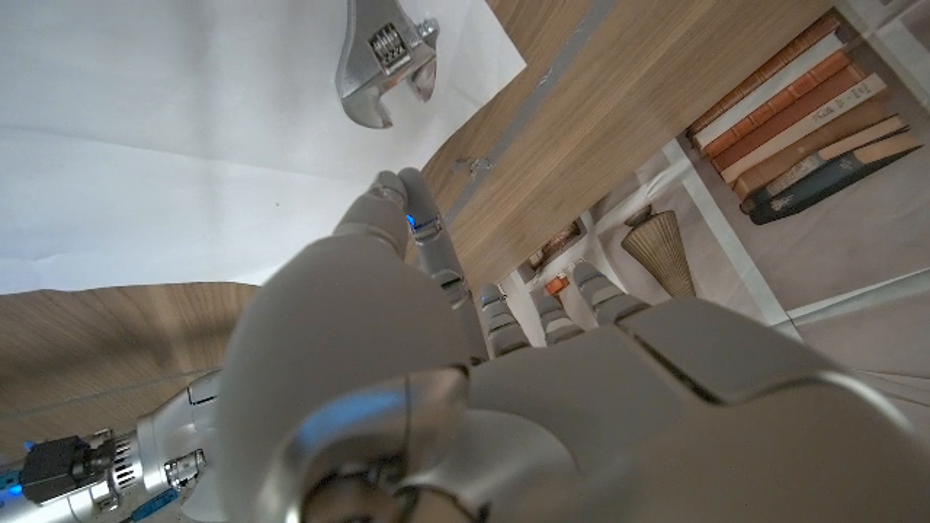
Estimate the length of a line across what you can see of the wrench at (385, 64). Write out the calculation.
Actual size ≈ 5.0 cm
Edges: (339, 61), (435, 68)
Apparent size = √((435 − 339)² + (68 − 61)²) = 96 px
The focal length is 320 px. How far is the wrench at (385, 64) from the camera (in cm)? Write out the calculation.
Depth = focal length × actual size ÷ apparent size = 320 × 5.0 ÷ 96 = 16.7 cm
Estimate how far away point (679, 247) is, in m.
0.429
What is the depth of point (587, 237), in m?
0.529
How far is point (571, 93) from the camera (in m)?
0.262
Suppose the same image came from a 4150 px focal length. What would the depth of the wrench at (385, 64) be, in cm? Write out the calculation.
Depth = focal length × actual size ÷ apparent size = 4150 × 5.0 ÷ 96 = 216.1 cm
